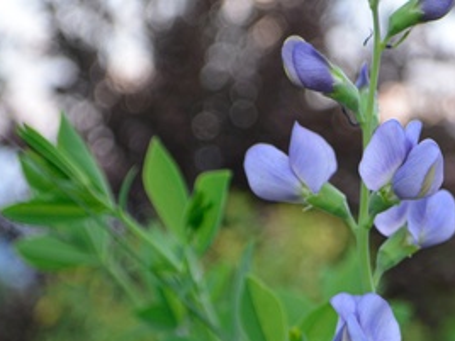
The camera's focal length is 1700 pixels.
I'm about to grab the flower bud @ (318,73). How wide is it? Round it. Write numbers in words.
Answer:
One centimetre.
Judging from the image, how far is the blue flower @ (291,167) from the flower bud @ (318,73)? Round it. Write numbers in words.
Answer:
Three centimetres.
How far should the jaws open to grab the blue flower @ (291,167)? Round it. Write numbers in words.
Answer:
Two centimetres.
